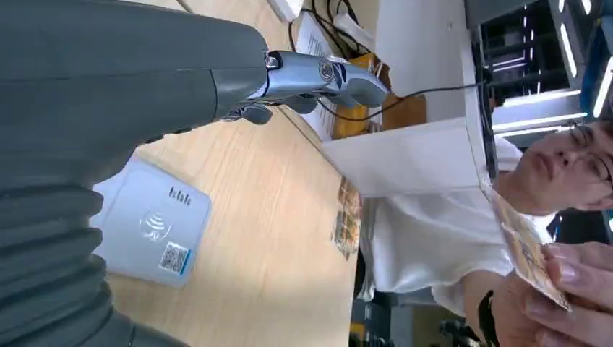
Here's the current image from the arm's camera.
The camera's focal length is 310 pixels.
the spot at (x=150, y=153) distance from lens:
27 cm
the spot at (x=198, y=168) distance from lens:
31 cm
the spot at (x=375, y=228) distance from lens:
72 cm
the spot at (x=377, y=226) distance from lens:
72 cm
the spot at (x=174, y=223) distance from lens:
26 cm
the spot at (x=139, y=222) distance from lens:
24 cm
